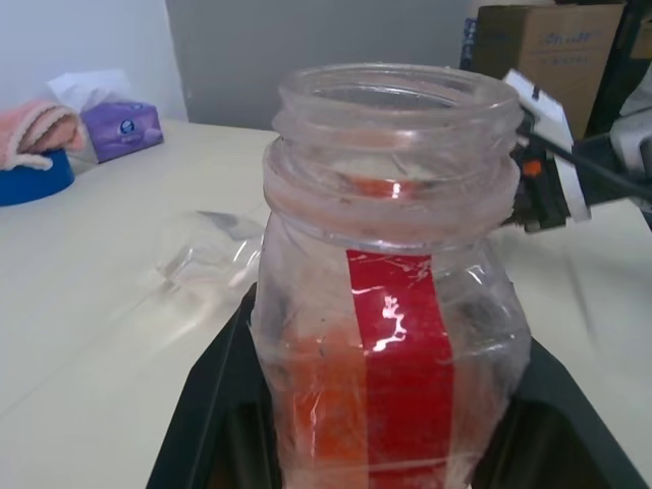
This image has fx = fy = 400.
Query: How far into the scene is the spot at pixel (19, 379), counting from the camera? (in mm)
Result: The camera is separated from the spot at pixel (19, 379) by 251 millimetres.
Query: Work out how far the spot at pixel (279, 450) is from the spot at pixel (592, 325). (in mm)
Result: The spot at pixel (592, 325) lies at a distance from the spot at pixel (279, 450) of about 289 millimetres.
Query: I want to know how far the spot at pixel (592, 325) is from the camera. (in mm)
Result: The spot at pixel (592, 325) sits 279 millimetres from the camera.
